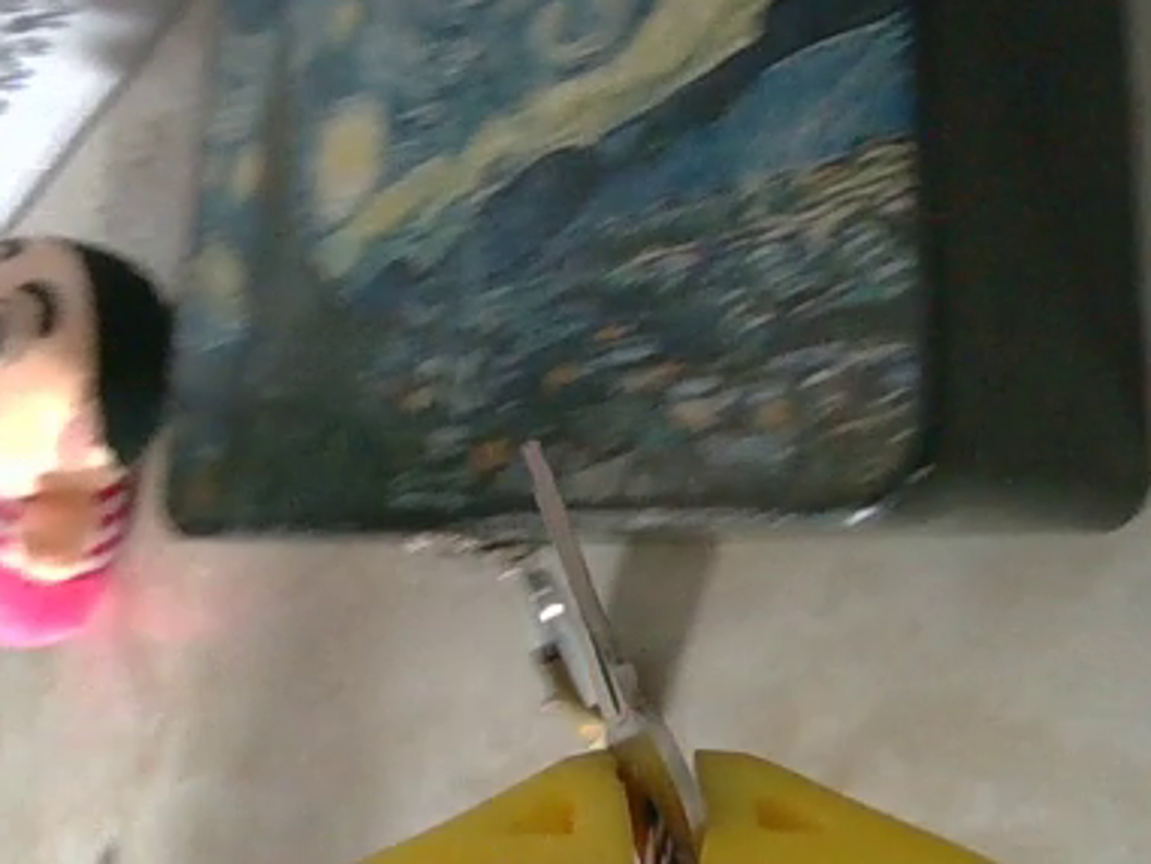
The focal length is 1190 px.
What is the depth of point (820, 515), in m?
0.17
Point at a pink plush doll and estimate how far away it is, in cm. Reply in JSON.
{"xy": [43, 364], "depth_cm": 45.9}
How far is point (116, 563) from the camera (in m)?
0.54
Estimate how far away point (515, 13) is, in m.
0.25
